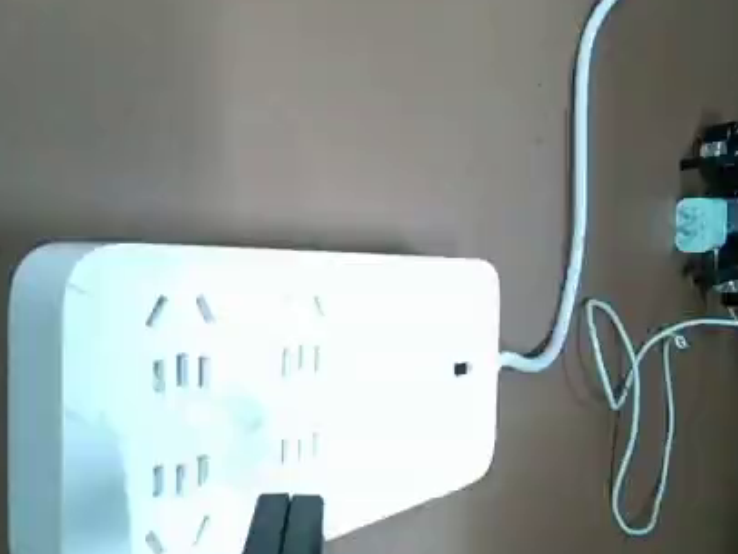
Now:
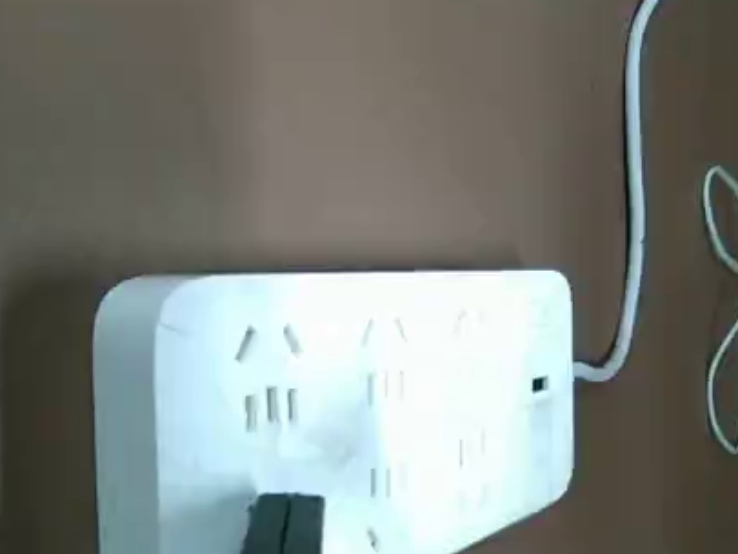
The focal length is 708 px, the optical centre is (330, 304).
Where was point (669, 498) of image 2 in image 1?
[601, 489]
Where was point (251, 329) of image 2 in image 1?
[163, 297]
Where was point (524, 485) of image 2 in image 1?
[441, 465]
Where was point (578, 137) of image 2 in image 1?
[522, 133]
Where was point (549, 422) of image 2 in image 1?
[470, 406]
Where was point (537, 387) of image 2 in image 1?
[459, 372]
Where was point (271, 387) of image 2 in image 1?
[182, 354]
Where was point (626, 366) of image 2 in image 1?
[559, 359]
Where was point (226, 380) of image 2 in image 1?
[135, 344]
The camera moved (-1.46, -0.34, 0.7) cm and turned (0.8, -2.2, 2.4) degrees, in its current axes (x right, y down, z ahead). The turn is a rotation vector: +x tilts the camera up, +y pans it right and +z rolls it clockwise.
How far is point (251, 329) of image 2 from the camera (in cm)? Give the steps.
In image 1: (163, 297)
Lens distortion: small
With the camera's turn undone = (163, 297) rotated by (-0.8, 2.2, -2.4) degrees = (192, 313)
Disparity in x = 192 − 251 = -59 px
Pixels from centre = 192 − 330 = -138 px
Depth = (focal length × move right − pixels from centre × move ahead) ÷ disparity = (708 × (-1.46) − (-138) × 0.7) ÷ (-59) = (-1033.68 − (-96.6)) ÷ (-59) = -937.08 ÷ (-59) = 15.9 cm
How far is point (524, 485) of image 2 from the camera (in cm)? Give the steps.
In image 1: (441, 465)
Lens distortion: small
With the camera's turn undone = (441, 465) rotated by (-0.8, 2.2, -2.4) degrees = (476, 471)
Disparity in x = 476 − 524 = -48 px
Pixels from centre = 476 − 330 = 146 px
Depth = (focal length × move right − pixels from centre × move ahead) ÷ disparity = (708 × (-1.46) − 146 × 0.7) ÷ (-48) = (-1033.68 − 102.2) ÷ (-48) = -1135.88 ÷ (-48) = 23.7 cm
